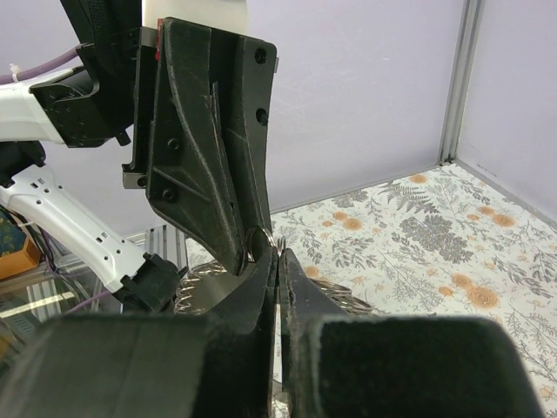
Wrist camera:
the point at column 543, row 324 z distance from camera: 504 millimetres.
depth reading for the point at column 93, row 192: 726 millimetres.
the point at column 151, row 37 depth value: 168 millimetres.
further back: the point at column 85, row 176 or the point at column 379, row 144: The point at column 379, row 144.
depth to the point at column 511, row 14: 653 millimetres.
